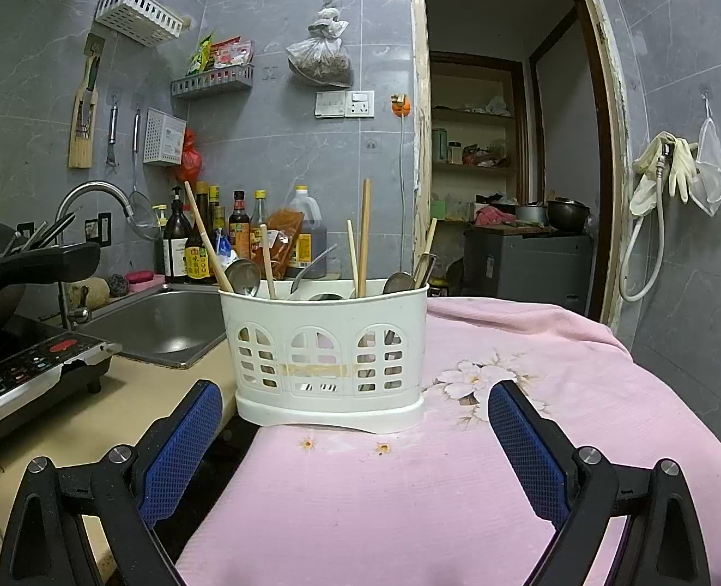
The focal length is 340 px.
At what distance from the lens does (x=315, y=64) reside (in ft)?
2.493

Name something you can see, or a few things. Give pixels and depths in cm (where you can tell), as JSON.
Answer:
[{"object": "pink cloth", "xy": [377, 521], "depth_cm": 18.0}, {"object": "beige counter", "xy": [77, 422]}, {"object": "steel sink", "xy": [159, 325], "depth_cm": 71.9}, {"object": "white plastic utensil holder", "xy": [330, 357], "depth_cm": 26.5}]

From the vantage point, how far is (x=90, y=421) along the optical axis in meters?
0.229

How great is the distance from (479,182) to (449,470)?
2.212 meters

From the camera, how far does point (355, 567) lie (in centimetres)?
14.2

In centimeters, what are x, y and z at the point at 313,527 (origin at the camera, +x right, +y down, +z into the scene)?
(-2.9, 14.9, 17.3)

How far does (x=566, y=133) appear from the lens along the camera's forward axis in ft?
4.657

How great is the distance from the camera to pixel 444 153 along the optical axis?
6.810 ft

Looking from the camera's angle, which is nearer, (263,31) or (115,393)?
(115,393)

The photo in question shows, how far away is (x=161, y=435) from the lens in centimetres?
7.3

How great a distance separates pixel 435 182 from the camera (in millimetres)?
2149

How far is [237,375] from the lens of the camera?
29.9 centimetres

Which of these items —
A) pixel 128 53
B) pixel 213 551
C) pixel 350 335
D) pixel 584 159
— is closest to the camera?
pixel 213 551

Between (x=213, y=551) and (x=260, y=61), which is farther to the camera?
(x=260, y=61)

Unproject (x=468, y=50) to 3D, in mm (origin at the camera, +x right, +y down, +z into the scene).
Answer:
(762, -1671, 1784)

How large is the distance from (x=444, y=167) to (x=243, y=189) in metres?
1.567

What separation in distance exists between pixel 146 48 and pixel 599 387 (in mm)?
1253

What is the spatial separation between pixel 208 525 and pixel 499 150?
2.440m
